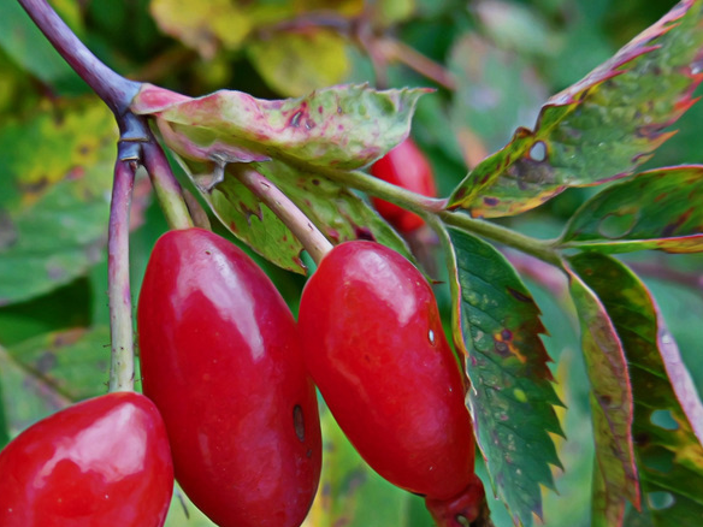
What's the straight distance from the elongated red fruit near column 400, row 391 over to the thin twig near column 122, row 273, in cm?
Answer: Roughly 2.2cm in a straight line.
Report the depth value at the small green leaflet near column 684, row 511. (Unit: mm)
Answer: About 82mm.
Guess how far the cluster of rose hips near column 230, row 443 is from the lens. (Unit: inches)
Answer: Somewhere near 2.7in.
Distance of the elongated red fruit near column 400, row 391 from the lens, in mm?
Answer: The depth is 70mm.
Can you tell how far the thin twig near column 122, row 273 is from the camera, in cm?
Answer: 7.0cm, roughly.
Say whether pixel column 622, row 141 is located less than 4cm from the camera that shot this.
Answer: Nope.
